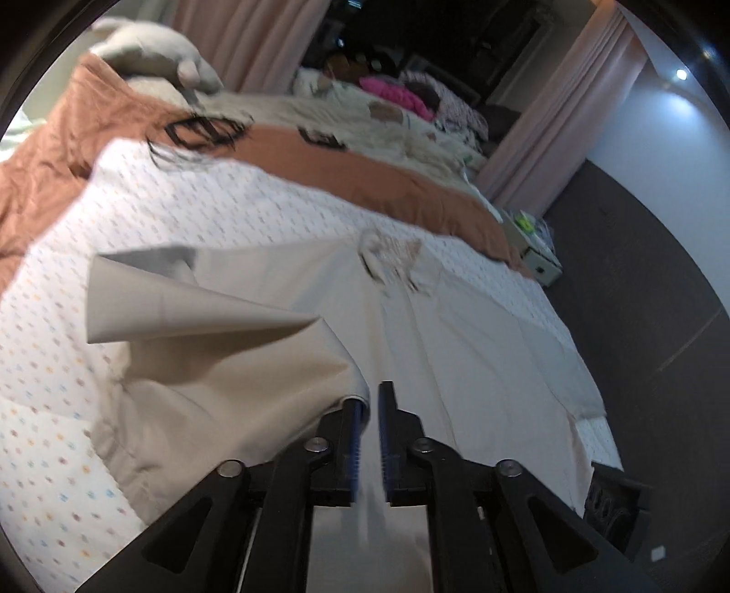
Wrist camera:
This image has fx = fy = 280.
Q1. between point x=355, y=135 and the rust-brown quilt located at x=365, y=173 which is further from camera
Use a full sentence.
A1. In terms of distance to the camera, between point x=355, y=135 and the rust-brown quilt located at x=365, y=173 the larger belongs to point x=355, y=135.

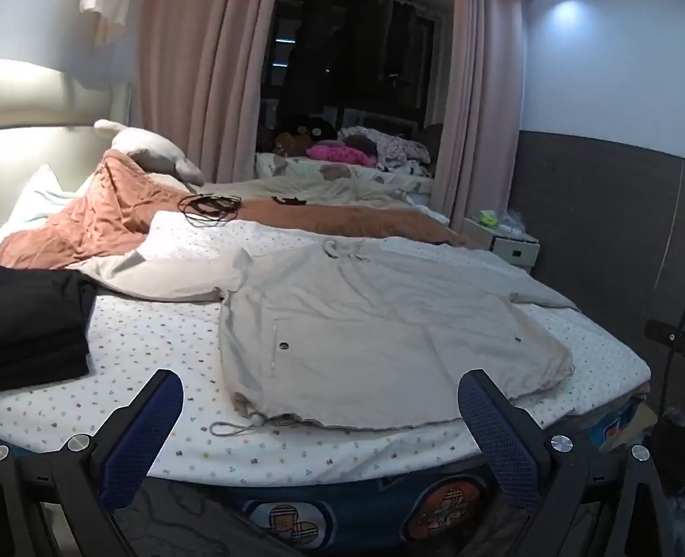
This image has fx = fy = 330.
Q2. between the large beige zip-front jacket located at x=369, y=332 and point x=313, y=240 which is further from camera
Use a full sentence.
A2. In terms of distance to the camera, between the large beige zip-front jacket located at x=369, y=332 and point x=313, y=240 the larger belongs to point x=313, y=240.

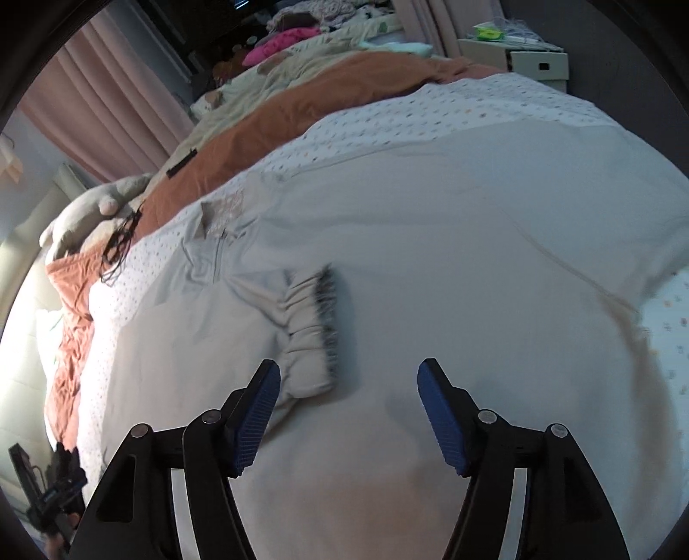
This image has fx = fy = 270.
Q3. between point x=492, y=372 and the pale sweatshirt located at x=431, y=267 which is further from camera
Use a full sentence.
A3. In terms of distance to the camera, between point x=492, y=372 and the pale sweatshirt located at x=431, y=267 the larger belongs to the pale sweatshirt located at x=431, y=267.

